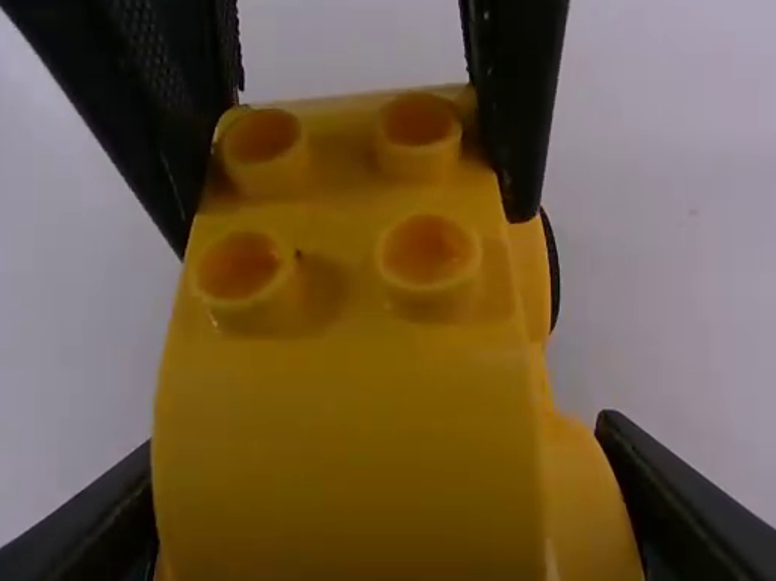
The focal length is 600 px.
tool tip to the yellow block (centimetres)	4.9
